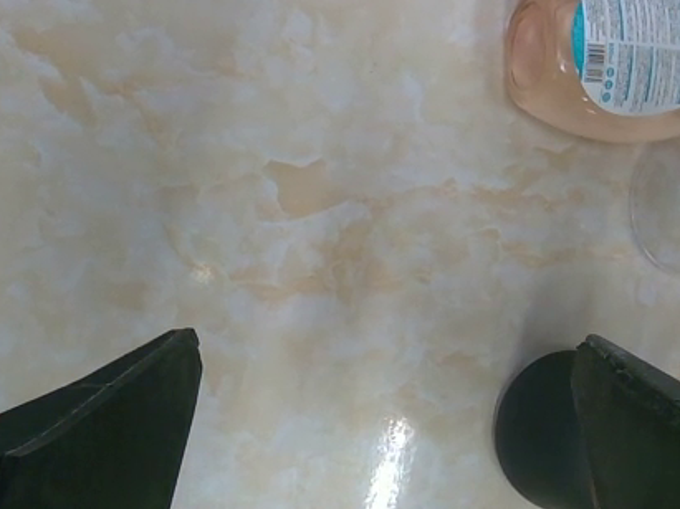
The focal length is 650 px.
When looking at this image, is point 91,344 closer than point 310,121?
Yes

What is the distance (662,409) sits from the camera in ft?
0.32

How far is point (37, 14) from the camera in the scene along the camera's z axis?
296mm

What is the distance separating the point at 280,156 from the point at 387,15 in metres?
0.09

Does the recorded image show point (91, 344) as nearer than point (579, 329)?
Yes

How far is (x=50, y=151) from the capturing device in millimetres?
297

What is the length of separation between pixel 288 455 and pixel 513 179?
0.19 m

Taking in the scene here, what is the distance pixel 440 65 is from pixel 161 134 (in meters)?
0.15

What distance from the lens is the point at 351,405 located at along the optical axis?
331 millimetres

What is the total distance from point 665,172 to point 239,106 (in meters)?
0.26

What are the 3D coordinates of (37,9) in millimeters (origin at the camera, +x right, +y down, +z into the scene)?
(-134, -109, 296)

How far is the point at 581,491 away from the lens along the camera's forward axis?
298 mm

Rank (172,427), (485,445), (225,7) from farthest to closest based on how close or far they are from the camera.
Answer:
(485,445)
(225,7)
(172,427)

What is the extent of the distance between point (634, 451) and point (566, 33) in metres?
0.25

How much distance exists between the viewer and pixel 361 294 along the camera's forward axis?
1.092ft

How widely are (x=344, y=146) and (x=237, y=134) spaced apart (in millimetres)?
54

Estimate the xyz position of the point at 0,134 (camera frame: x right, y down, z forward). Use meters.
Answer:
(-0.149, -0.053, 0.292)

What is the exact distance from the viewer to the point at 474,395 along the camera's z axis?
0.35 meters

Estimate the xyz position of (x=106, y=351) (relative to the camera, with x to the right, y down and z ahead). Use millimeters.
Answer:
(-107, 45, 302)

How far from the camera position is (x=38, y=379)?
0.967 feet

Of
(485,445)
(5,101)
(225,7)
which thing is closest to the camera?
(5,101)

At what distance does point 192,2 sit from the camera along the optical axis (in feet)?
1.03
